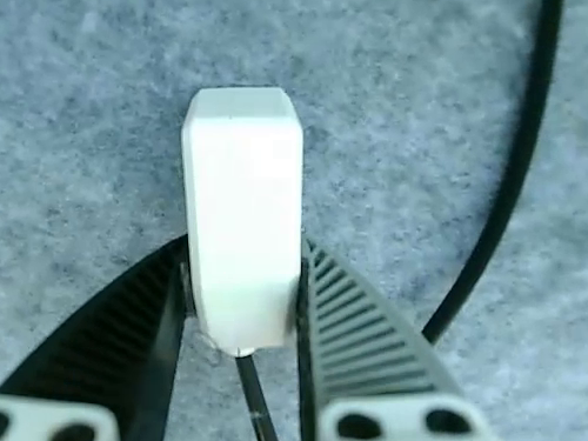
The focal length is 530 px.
How long is the white plastic block at (x=242, y=201), as best you can tell? Give it in centimeters. A rough figure will do.

approx. 6 cm

Not the length, the width: how wide is the white plastic block at (x=242, y=201)? Give it in centimeters. A rough figure will do.

approx. 2 cm

Can you tell how far the white plastic block at (x=242, y=201) is from the camera? Give it in centimeters. A rough figure will do.

approx. 10 cm

